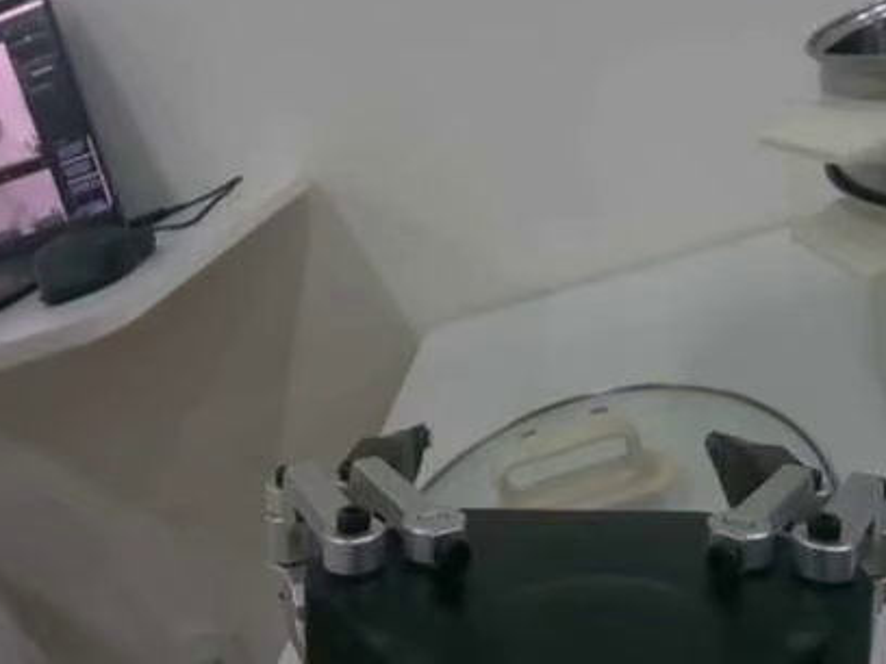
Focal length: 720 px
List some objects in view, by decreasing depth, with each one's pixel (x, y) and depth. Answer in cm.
- black computer mouse: [81, 261], 52.6 cm
- glass pot lid: [635, 445], 39.7 cm

